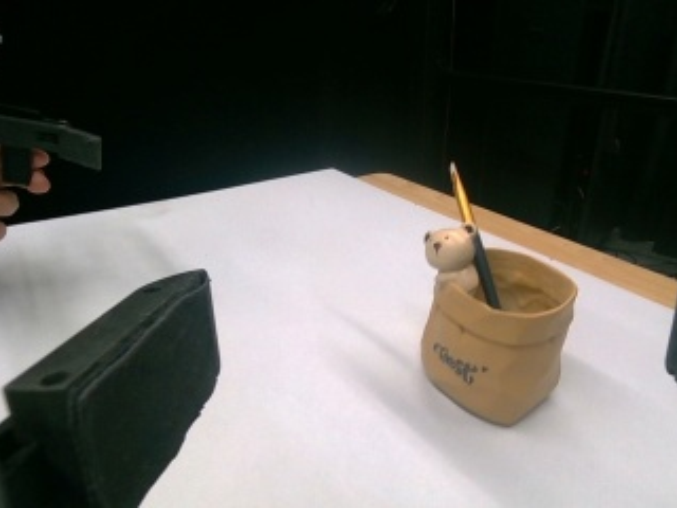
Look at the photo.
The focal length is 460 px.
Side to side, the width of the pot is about 7 cm.
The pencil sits 28 cm from the camera.
